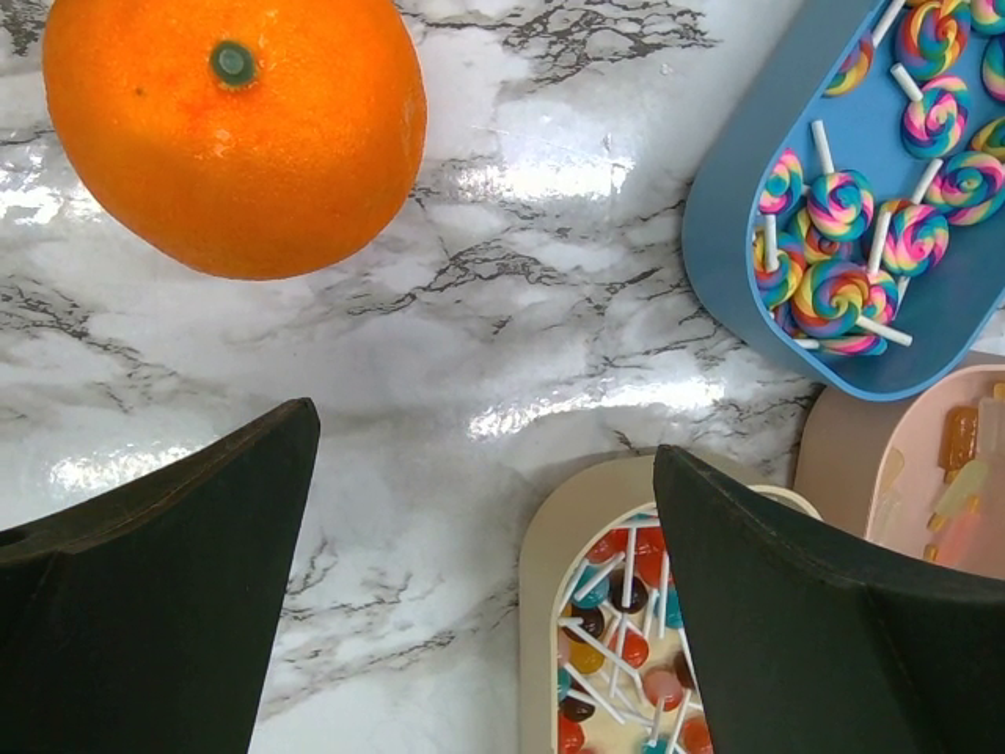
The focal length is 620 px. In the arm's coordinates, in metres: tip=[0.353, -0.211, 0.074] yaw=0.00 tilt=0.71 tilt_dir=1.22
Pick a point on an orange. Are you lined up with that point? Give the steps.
Orange: pixel (245, 132)
Spot straight below the gripper: (439, 406)
Offset right in the image ≈ -0.045 m
Offset up in the image ≈ 0.071 m
Image right, in the arm's axes = (cos(yaw), sin(yaw)) = (cos(0.00), sin(0.00)) = (1.000, 0.000)
Image up, in the arm's axes = (-sin(yaw), cos(yaw)) = (0.000, 1.000)
Move = offset right × image right + offset up × image up = -0.045 × (1.000, 0.000) + 0.071 × (0.000, 1.000) = (-0.045, 0.071) m
Goal = tip + move = (0.353, -0.211) + (-0.045, 0.071) = (0.308, -0.140) m
Length of the move = √((-0.045)² + 0.071²) = 0.084 m
Lined up (within 0.02 m)? 0.084 ≥ 0.02, so no
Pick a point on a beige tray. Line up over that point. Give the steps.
Beige tray: pixel (613, 490)
Spot straight below the gripper: (439, 406)
Offset right in the image ≈ 0.049 m
Offset up in the image ≈ -0.025 m
Image right, in the arm's axes = (cos(yaw), sin(yaw)) = (cos(0.00), sin(0.00)) = (1.000, 0.000)
Image up, in the arm's axes = (-sin(yaw), cos(yaw)) = (0.000, 1.000)
Move = offset right × image right + offset up × image up = 0.049 × (1.000, 0.000) + (-0.025) × (0.000, 1.000) = (0.049, -0.025) m
Goal = tip + move = (0.353, -0.211) + (0.049, -0.025) = (0.402, -0.236) m
Length of the move = √(0.049² + (-0.025)²) = 0.055 m
Lined up already (within 0.02 m)? 0.055 ≥ 0.02, so no
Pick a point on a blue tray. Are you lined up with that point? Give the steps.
Blue tray: pixel (950, 302)
Spot straight below the gripper: (439, 406)
Offset right in the image ≈ 0.174 m
Offset up in the image ≈ 0.031 m
Image right, in the arm's axes = (cos(yaw), sin(yaw)) = (cos(0.00), sin(0.00)) = (1.000, 0.000)
Image up, in the arm's axes = (-sin(yaw), cos(yaw)) = (0.000, 1.000)
Move = offset right × image right + offset up × image up = 0.174 × (1.000, 0.000) + 0.031 × (0.000, 1.000) = (0.174, 0.031) m
Goal = tip + move = (0.353, -0.211) + (0.174, 0.031) = (0.527, -0.180) m
Length of the move = √(0.174² + 0.031²) = 0.177 m
Lined up (within 0.02 m)? 0.177 ≥ 0.02, so no
